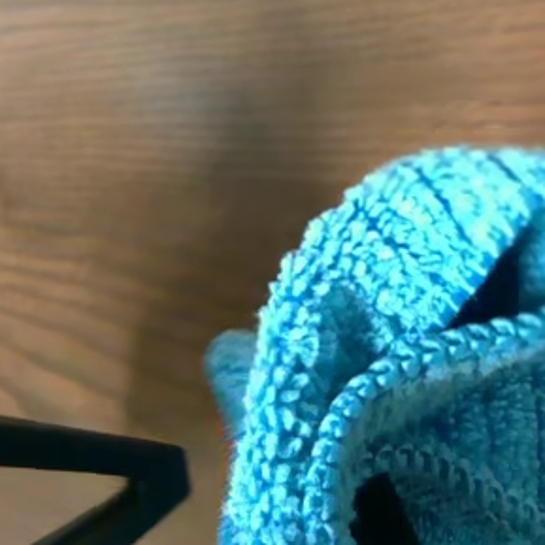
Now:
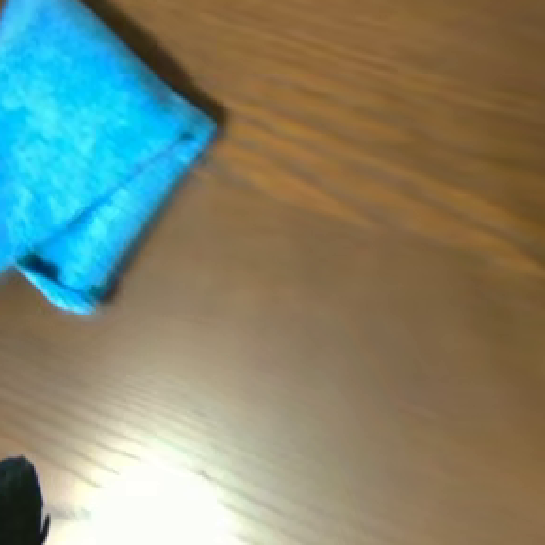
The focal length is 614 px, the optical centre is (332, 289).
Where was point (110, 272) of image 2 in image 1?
out of view
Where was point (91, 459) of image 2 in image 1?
out of view
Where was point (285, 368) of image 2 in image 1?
out of view
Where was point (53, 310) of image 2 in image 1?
out of view
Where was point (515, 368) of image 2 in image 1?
out of view
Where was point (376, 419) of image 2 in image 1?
out of view
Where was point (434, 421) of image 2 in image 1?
out of view
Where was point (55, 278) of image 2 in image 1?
out of view
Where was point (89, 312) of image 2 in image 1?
out of view
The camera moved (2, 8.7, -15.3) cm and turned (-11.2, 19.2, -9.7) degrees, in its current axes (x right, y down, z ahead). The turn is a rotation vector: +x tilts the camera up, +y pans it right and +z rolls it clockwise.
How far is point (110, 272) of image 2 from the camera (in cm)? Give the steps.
Match in image 1: out of view, so can't triangulate
Depth ≈ 33.0 cm
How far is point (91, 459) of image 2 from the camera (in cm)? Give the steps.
Match in image 1: out of view, so can't triangulate
Depth ≈ 32.9 cm
